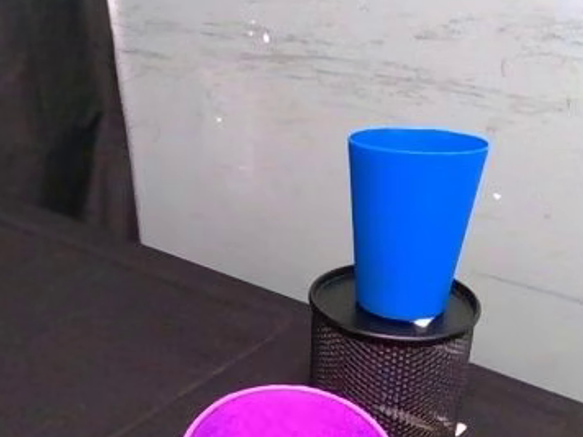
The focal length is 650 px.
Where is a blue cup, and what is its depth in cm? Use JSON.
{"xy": [415, 175], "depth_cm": 27.1}
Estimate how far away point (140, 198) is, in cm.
110.7
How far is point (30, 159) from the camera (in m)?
0.961
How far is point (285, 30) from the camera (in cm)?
79.5
